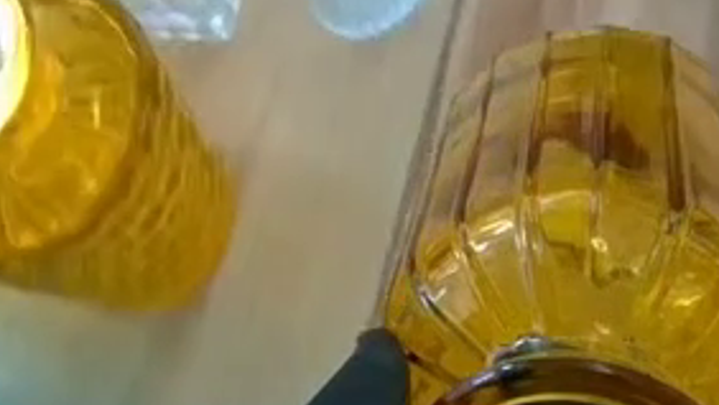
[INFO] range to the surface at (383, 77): 25.6 cm
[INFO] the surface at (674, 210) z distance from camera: 9.8 cm
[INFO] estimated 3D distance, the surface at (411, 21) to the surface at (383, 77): 2.1 cm
